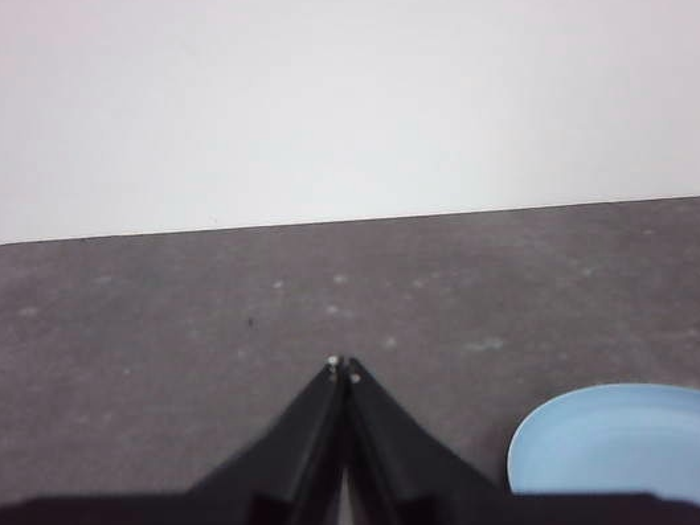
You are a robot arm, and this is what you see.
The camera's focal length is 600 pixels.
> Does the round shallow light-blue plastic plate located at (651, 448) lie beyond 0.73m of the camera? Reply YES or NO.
NO
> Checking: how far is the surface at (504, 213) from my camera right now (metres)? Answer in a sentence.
The surface at (504, 213) sits about 0.841m away.
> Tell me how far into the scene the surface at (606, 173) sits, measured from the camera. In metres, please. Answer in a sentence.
It's roughly 0.869m from the lens.
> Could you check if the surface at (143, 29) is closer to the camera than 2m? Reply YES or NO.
YES
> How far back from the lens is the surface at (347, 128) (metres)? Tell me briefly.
Estimated at 0.780m.
